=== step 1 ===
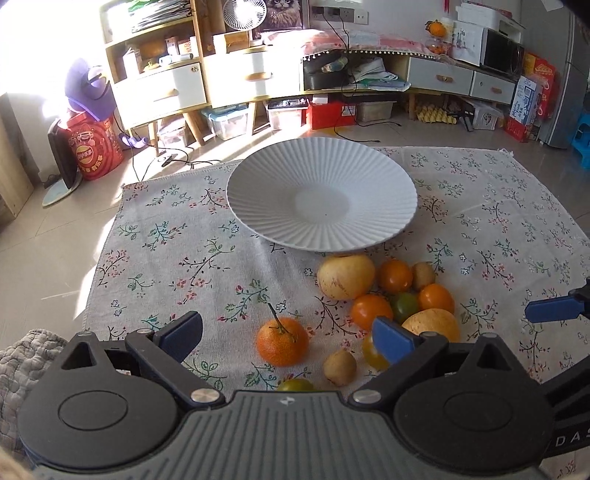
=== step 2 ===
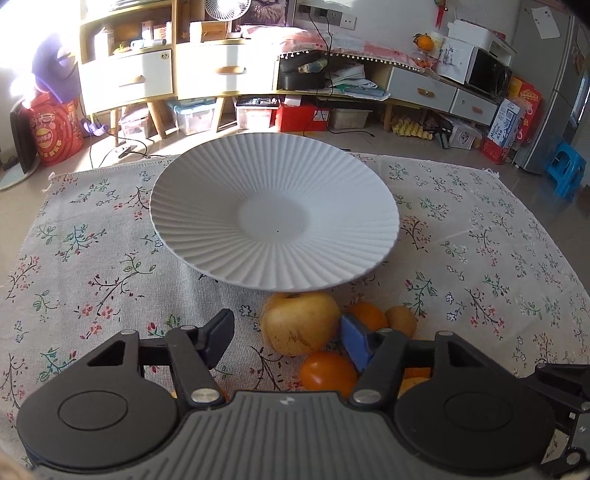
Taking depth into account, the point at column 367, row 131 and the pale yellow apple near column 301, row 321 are 133.4 cm apart.
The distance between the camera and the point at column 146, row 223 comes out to 22.3 cm.
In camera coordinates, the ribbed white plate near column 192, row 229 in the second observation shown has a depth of 20.0 cm.
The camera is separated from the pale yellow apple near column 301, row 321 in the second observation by 14.5 cm.
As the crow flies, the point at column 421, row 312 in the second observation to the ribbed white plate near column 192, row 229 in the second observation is 19.1 cm.
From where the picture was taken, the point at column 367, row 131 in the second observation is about 124.3 cm away.
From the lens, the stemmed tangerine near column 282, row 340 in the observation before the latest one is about 18.4 cm away.
